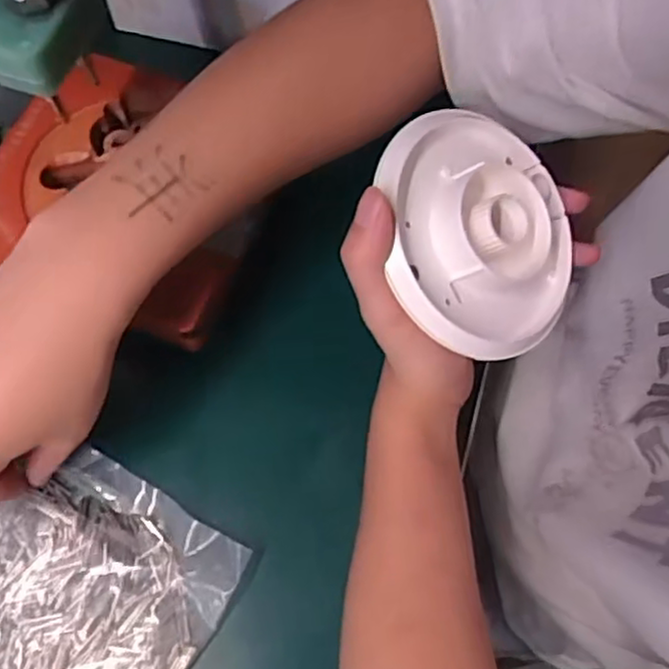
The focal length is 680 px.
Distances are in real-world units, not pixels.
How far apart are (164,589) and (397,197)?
0.755ft

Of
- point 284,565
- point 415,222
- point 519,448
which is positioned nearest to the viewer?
point 415,222

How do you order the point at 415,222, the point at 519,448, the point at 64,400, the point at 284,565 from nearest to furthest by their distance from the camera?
the point at 64,400, the point at 415,222, the point at 284,565, the point at 519,448

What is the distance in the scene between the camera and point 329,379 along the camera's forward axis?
0.399 metres

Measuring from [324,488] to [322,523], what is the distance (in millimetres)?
19

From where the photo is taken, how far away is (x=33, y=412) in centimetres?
28.5

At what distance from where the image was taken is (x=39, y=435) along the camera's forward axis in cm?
29.2

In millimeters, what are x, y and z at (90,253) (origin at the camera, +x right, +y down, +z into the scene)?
(-101, -33, 282)

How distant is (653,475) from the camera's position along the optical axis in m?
0.377

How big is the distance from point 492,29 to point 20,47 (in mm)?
213

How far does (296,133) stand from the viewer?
31.2cm

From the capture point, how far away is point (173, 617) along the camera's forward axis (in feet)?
1.161

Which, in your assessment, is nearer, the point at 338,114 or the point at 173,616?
the point at 338,114

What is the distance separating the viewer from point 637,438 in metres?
0.385

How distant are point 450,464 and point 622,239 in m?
0.214

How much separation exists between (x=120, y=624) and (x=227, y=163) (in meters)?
0.236

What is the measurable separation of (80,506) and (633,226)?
1.230 ft

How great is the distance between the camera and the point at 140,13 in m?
0.487

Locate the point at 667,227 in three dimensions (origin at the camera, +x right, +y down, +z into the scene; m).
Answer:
(0.197, -0.063, 0.403)

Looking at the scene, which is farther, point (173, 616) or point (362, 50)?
point (173, 616)

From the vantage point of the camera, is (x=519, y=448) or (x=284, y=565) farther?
(x=519, y=448)

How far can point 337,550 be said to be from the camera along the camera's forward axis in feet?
1.222

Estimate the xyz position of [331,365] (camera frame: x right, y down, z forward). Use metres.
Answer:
(-0.001, 0.018, 0.399)
